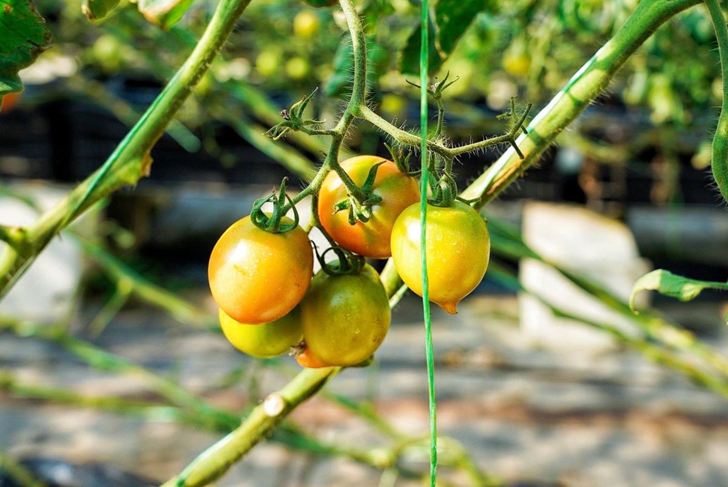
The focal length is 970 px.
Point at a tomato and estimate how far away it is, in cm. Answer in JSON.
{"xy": [443, 251], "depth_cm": 46.9}
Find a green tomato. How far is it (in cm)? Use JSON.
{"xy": [344, 317], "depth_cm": 51.3}
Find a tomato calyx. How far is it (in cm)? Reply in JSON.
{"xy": [364, 204], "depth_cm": 49.3}
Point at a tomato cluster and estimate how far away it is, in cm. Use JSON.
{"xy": [341, 291], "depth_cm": 51.8}
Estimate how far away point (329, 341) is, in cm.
51.7
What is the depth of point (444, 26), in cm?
71.0
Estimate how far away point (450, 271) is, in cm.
47.2
